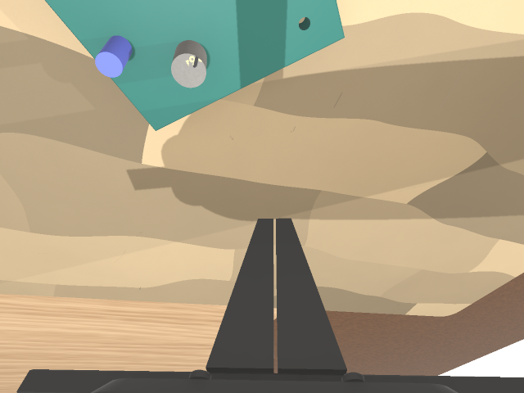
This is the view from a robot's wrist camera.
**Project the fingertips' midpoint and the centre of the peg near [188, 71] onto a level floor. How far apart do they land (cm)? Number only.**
6

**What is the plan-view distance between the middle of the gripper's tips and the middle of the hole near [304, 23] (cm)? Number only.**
7

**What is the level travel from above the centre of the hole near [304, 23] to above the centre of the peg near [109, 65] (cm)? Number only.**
7

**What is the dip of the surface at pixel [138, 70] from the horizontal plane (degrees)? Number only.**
0

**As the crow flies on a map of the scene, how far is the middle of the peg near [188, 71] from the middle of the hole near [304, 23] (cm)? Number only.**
4

